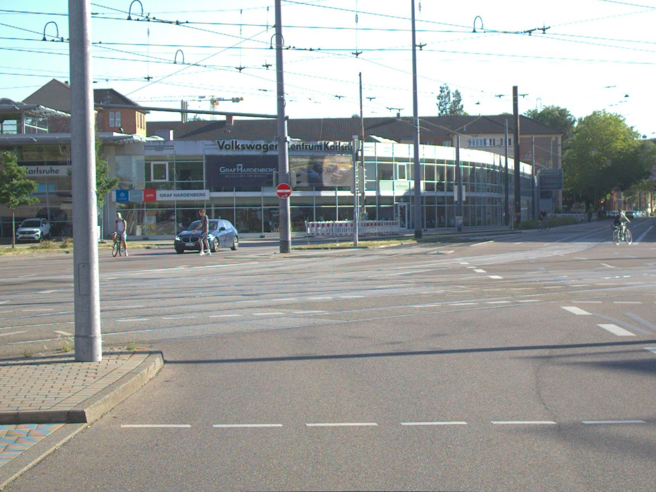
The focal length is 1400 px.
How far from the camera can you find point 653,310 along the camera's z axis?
21.9m

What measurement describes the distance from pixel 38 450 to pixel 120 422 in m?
1.43

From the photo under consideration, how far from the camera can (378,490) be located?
26.3 ft

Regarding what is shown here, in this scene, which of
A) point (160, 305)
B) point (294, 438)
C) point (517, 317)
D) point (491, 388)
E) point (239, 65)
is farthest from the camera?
point (239, 65)

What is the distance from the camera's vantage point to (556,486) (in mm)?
8323

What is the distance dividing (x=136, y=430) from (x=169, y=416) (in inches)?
32.7

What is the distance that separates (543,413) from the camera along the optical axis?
11438 millimetres

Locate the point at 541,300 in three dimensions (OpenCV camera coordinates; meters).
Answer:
(3.63, 0.92, 23.83)

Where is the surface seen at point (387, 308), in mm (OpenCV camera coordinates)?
(961, 1007, 22570)

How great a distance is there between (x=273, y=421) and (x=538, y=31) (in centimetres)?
2186

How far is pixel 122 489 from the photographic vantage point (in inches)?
316

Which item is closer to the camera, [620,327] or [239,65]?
[620,327]

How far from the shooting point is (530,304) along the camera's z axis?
2313 cm

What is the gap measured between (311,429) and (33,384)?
9.38 feet

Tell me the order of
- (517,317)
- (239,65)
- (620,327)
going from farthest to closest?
(239,65) > (517,317) > (620,327)

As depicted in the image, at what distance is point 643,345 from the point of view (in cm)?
1710

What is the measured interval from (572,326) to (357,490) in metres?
11.6

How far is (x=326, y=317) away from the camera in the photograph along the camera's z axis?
68.5 feet

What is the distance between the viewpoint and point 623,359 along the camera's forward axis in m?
15.6

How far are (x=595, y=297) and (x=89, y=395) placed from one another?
49.4 feet

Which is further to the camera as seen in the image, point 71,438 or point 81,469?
point 71,438

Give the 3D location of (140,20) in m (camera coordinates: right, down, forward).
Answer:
(-3.59, -4.28, 26.87)

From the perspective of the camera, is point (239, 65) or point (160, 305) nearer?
point (160, 305)
